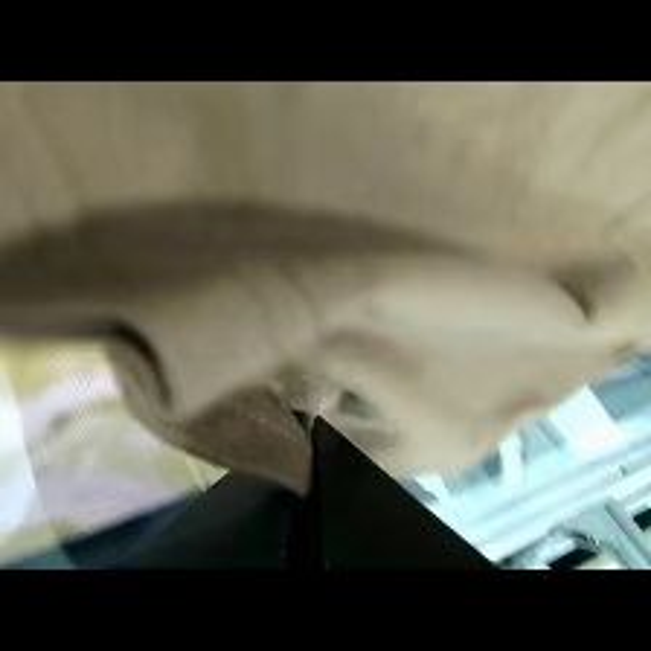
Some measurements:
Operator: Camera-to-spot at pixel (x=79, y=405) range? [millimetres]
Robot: 162 mm.
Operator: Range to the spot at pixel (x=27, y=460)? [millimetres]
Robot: 170 mm.
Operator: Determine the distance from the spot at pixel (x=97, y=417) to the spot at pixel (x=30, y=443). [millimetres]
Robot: 17 mm.
